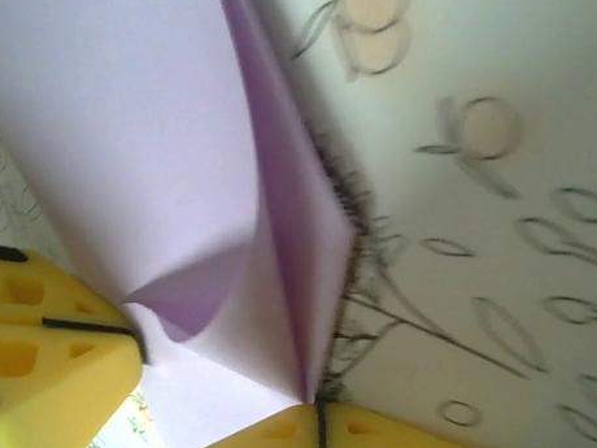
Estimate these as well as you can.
In the actual world, point [496, 365] is how far from point [70, 91]? Round it.
Approximately 10 cm.
What's the 3D distance point [48, 98] to point [266, 34]? Round it.
Approximately 7 cm.
Find the distance between point [48, 98] and the camera. Round it.
Approximately 12 cm.
How far is point [496, 365] from me, looking through this camera? Round it.
Approximately 6 cm.
For this photo, is point [70, 91] or point [534, 329] closer to the camera?
Point [534, 329].
